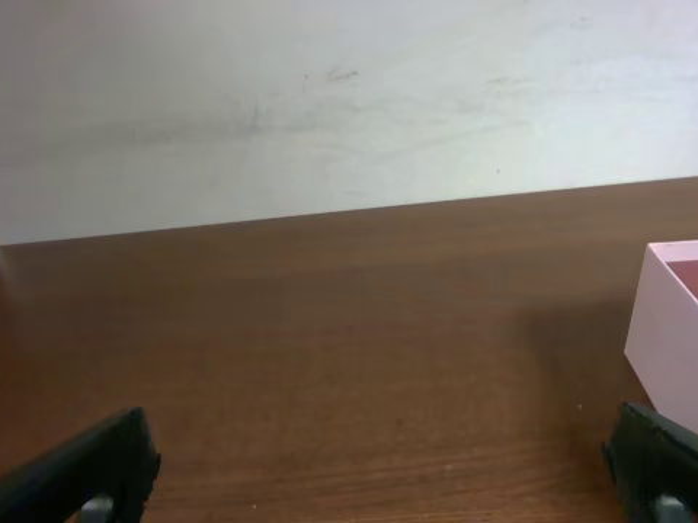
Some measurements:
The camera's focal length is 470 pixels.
Is the surface at (141, 448) nearer to the camera than the surface at (281, 84), or the other way round?
A. the surface at (141, 448) B. the surface at (281, 84)
A
How far is the surface at (278, 180) from where the picture was taken?
A. 128 centimeters B. 89 centimeters C. 62 centimeters
C
I'd like the distance from the camera to the surface at (358, 195).
A. 114 centimeters B. 207 centimeters C. 63 centimeters D. 34 centimeters
C
what is distance between the surface at (358, 195) and the surface at (681, 96)
A. 77 centimeters B. 41 centimeters C. 22 centimeters D. 147 centimeters
B
